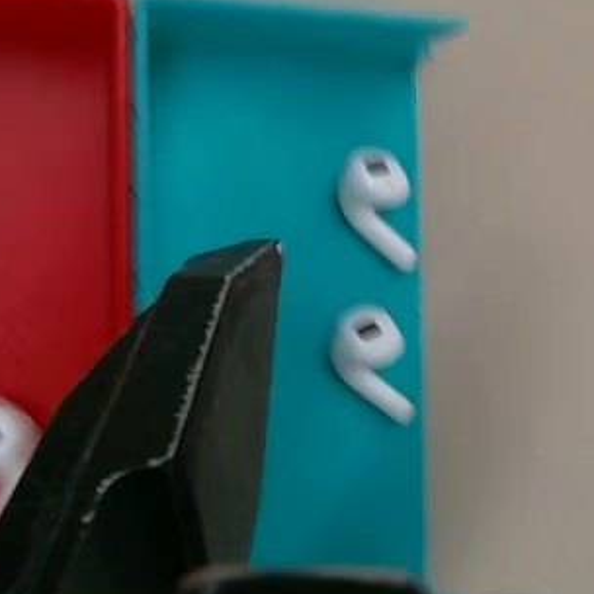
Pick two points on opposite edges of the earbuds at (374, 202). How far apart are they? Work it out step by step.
Physical size: about 2.1 cm
Endpoints: (370, 150), (379, 255)
Size in the image = sqrt((379 - 370)^2 + (255 - 150)^2) = 105 px
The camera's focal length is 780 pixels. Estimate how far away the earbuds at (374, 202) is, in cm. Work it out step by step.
Distance from the camera = focal length * physical size / size in the image = 780 * 2.1 / 105 = 15.6 cm
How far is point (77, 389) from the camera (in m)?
0.067
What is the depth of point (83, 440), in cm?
6.2
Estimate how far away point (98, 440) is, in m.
0.062
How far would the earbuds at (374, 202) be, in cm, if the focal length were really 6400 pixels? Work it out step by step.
Distance from the camera = focal length * physical size / size in the image = 6400 * 2.1 / 105 = 128.0 cm
